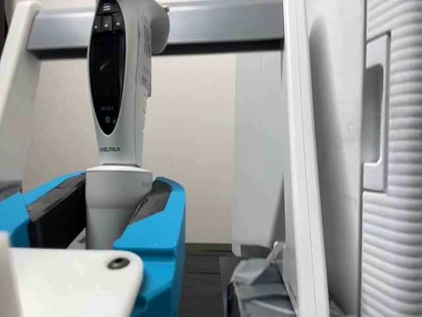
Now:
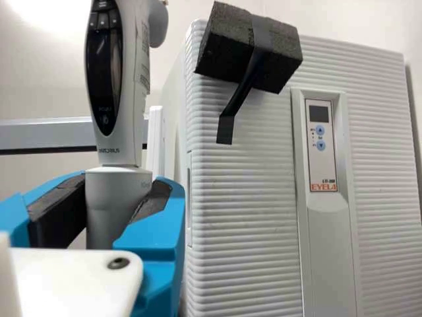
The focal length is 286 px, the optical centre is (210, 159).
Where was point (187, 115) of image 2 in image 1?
out of view
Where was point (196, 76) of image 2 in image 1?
out of view
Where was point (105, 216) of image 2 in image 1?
moved
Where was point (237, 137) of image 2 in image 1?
out of view
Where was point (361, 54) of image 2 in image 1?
out of view
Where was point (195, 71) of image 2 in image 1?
out of view
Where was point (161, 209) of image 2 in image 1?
on the gripper
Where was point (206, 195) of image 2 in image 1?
out of view
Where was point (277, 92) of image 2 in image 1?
out of view
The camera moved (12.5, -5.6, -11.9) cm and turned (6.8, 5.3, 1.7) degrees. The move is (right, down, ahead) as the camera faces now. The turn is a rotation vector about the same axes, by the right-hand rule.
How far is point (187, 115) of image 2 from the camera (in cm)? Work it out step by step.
In image 1: out of view, so can't triangulate
Depth by eye ≈ 35.6 cm
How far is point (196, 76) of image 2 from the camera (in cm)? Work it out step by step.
In image 1: out of view, so can't triangulate
Depth by eye ≈ 33.7 cm
